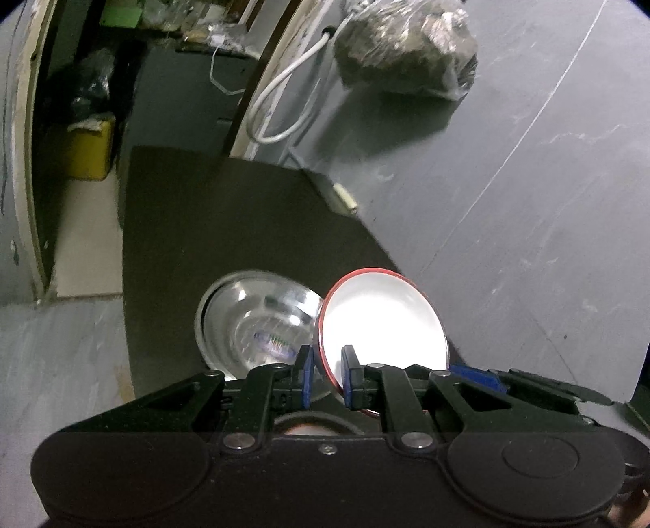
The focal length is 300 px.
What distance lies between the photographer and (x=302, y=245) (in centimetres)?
49.0

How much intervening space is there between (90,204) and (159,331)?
148.3cm

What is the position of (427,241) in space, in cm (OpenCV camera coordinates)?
(18.4, -7.2, 54.1)

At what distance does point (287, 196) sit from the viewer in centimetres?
58.0

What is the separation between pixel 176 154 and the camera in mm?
504

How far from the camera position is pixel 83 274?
3.111 ft

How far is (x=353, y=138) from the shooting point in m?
0.672

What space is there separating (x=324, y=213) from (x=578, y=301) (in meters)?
0.493

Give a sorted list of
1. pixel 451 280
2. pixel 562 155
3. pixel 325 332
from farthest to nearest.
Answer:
pixel 451 280
pixel 562 155
pixel 325 332

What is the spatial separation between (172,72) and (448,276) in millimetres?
1116

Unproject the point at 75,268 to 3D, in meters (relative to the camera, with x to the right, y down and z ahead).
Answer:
(-1.058, -0.052, 0.942)

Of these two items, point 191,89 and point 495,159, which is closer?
point 495,159

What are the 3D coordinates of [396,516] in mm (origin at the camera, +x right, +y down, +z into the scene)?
(11, 39, 38)

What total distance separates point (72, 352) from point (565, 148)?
1.388 metres

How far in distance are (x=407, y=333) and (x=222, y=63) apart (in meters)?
1.183

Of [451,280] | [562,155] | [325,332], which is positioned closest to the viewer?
[325,332]

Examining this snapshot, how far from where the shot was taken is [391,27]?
380 millimetres

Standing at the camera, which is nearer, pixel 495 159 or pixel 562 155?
pixel 562 155

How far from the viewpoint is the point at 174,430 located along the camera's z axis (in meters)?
0.061

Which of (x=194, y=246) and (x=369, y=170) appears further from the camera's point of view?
(x=369, y=170)

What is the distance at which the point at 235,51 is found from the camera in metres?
0.907

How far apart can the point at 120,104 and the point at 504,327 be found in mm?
1860

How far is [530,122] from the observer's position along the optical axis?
1.183 feet
